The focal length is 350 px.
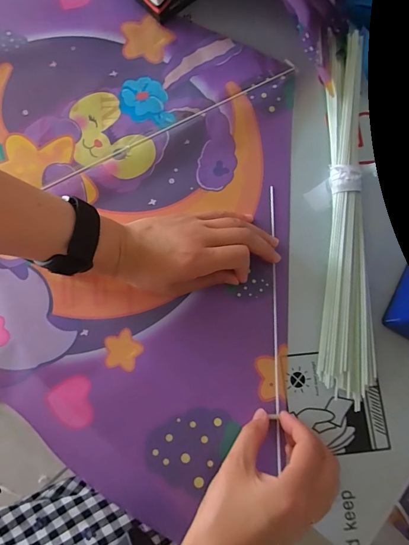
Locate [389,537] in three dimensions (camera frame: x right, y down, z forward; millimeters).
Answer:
(404, 578, 752)

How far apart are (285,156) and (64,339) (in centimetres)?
29.3

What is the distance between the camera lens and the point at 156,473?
0.31 metres

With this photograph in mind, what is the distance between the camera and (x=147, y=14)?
1.310 ft

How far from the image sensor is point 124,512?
0.32 metres

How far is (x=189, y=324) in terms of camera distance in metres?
0.34

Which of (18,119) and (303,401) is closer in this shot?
(303,401)

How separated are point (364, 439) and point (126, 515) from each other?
23.0 centimetres

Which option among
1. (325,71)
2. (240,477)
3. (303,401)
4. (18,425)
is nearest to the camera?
(240,477)

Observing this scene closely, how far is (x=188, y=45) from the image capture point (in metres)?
0.40

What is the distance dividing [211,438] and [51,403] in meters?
0.15

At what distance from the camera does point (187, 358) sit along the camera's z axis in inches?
13.02

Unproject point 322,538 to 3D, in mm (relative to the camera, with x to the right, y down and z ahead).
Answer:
(106, 238, 308)

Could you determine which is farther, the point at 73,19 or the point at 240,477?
the point at 73,19

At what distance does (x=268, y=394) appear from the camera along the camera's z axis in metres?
0.33

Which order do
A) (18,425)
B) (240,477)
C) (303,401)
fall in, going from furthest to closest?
(18,425) > (303,401) > (240,477)

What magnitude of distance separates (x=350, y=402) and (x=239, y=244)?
7.16 inches

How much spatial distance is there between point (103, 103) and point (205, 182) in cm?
14.5

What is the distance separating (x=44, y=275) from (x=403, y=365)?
0.36 meters

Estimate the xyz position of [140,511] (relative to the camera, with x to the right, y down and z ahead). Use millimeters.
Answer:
(-59, 221, 318)

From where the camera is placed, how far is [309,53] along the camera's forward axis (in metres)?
0.36

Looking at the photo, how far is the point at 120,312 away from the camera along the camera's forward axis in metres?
0.34

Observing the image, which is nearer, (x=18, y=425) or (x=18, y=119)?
(x=18, y=119)
